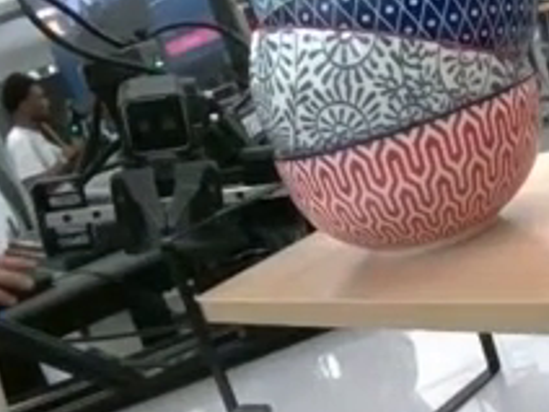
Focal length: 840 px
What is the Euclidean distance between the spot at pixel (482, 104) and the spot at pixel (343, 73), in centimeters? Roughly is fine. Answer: 5cm
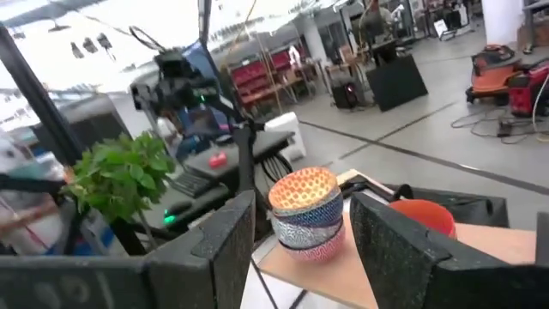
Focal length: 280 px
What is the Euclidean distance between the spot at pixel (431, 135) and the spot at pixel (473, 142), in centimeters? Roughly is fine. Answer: 47cm
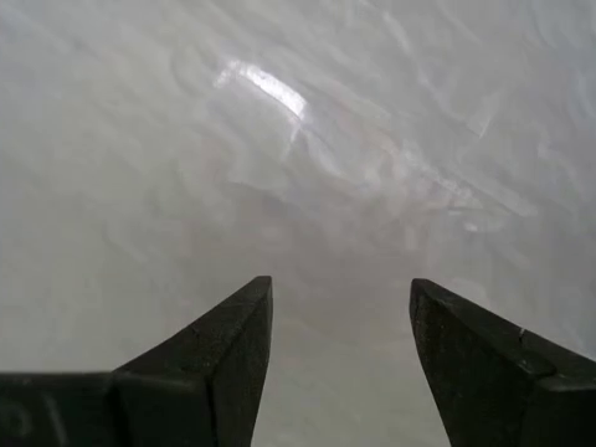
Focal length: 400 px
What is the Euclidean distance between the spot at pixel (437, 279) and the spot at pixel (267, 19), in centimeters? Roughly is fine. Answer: 11cm
